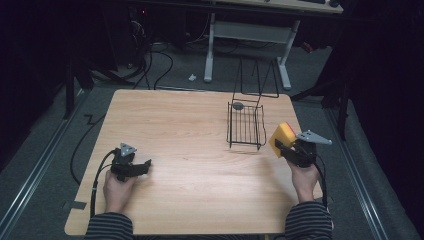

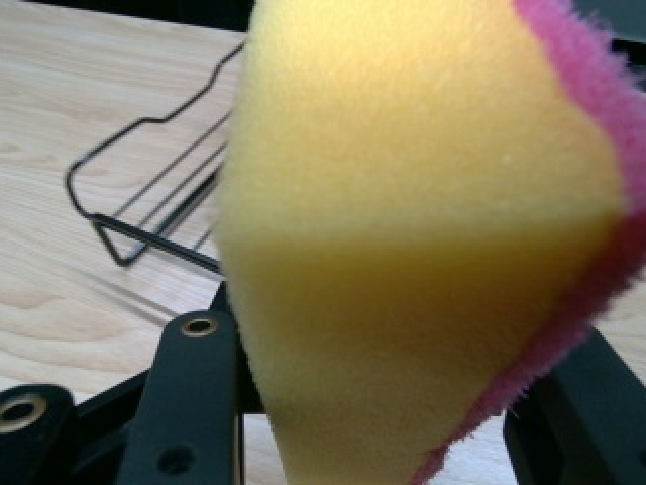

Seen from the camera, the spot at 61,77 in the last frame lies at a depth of 16 inches.
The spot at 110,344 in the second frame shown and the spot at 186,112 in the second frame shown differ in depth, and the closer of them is the spot at 110,344 in the second frame shown.
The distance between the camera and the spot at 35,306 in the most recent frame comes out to 9 inches.
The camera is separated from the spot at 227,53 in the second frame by 17 inches.
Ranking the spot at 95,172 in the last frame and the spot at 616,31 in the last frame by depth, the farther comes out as the spot at 616,31 in the last frame.
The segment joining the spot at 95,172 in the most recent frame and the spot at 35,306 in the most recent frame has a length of 4 inches.
